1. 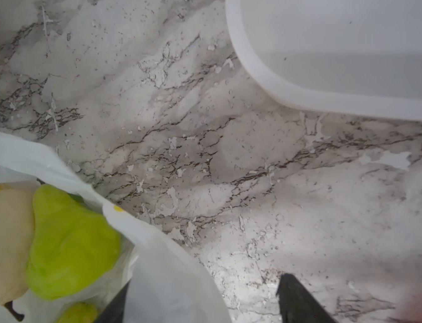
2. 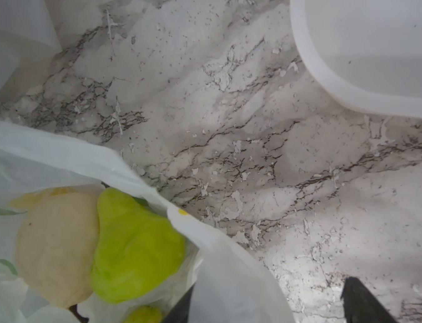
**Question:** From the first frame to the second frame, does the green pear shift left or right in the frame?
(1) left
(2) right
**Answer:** (2) right

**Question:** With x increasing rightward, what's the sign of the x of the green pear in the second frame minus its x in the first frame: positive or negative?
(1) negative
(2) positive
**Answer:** (2) positive

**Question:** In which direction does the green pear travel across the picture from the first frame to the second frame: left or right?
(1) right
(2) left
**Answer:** (1) right

